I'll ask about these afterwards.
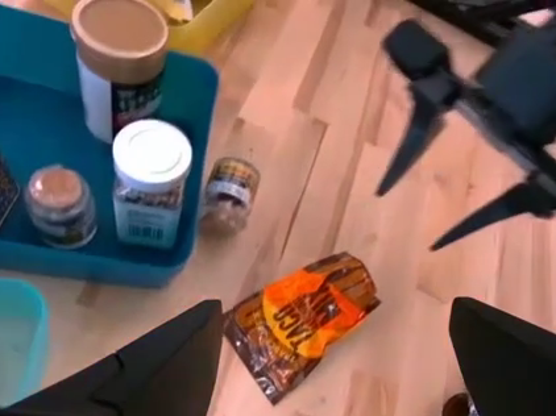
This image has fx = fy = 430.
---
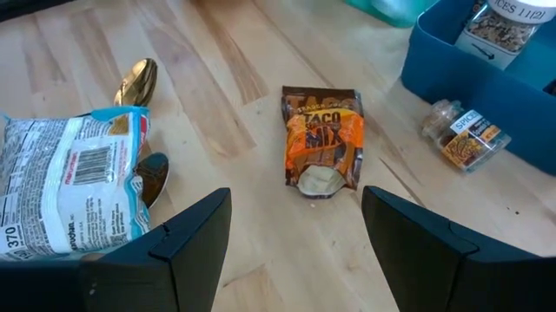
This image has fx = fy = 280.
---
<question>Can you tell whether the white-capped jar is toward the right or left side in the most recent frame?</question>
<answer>right</answer>
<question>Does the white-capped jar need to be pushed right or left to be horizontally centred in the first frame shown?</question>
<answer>right</answer>
